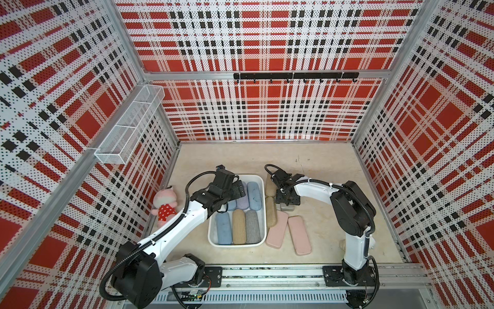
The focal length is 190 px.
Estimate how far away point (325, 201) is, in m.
0.59
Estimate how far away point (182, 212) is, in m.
0.51
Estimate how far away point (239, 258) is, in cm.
80.2
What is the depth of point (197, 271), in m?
0.65
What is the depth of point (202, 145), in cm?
123.9
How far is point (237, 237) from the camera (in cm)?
82.3
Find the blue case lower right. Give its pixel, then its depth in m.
(223, 225), 0.855 m
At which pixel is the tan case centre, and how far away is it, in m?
(239, 227), 0.844 m
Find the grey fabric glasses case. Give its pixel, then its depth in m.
(253, 236), 0.818 m
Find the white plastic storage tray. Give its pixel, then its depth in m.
(261, 179), 0.965 m
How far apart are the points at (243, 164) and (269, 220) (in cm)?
40.5
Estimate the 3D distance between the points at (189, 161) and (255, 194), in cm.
46.6
